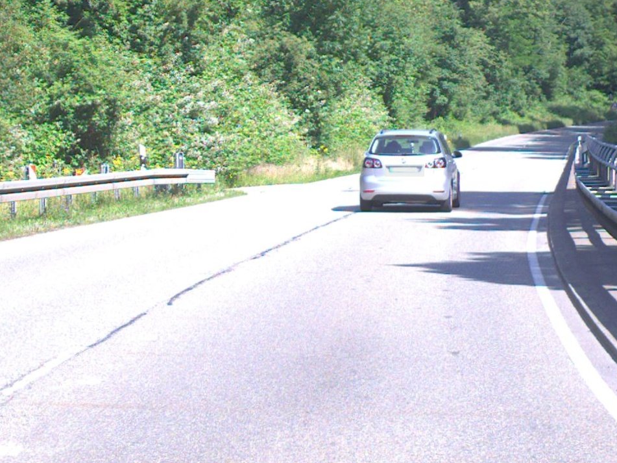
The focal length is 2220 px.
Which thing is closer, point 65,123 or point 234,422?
point 234,422

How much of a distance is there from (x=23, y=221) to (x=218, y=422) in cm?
1962

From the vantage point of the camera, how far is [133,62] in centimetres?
5661

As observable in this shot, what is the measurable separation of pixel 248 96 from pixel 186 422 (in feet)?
177

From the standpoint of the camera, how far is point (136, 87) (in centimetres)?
5611

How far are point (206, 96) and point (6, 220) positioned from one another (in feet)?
111

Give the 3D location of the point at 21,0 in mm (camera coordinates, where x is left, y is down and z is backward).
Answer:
(6507, -5195, -50264)

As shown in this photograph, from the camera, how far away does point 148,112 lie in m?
60.2

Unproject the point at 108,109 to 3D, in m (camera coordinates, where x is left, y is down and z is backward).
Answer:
(5.01, -3.03, -55.46)

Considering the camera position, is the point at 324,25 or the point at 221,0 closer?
the point at 221,0

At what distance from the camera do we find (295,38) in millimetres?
78444

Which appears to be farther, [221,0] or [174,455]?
[221,0]

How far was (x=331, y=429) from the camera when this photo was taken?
1140 centimetres

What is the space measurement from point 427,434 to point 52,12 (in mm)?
50270

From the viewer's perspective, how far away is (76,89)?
54.5 m

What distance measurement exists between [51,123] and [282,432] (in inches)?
1710

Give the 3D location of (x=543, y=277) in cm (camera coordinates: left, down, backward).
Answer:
(-241, 47, -2284)

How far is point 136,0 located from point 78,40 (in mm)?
10119

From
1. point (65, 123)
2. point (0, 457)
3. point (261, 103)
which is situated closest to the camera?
point (0, 457)

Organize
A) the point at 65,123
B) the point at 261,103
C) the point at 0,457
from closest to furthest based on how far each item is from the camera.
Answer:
1. the point at 0,457
2. the point at 65,123
3. the point at 261,103

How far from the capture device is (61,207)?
36047mm

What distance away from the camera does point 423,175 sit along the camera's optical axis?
4045cm

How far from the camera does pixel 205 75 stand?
216 ft
